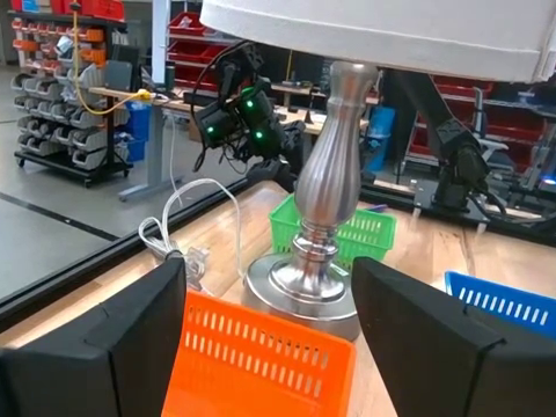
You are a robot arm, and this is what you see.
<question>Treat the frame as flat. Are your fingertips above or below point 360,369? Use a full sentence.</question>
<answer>In the frame, the fingertips are above point 360,369.</answer>
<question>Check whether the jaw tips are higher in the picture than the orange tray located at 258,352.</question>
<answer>Yes.</answer>
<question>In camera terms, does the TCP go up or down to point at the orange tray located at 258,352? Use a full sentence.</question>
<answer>The gripper, to aim squarely at the orange tray located at 258,352, must move in the image down.</answer>
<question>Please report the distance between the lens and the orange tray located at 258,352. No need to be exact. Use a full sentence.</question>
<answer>The orange tray located at 258,352 appears at a camera distance of 30 centimetres.</answer>
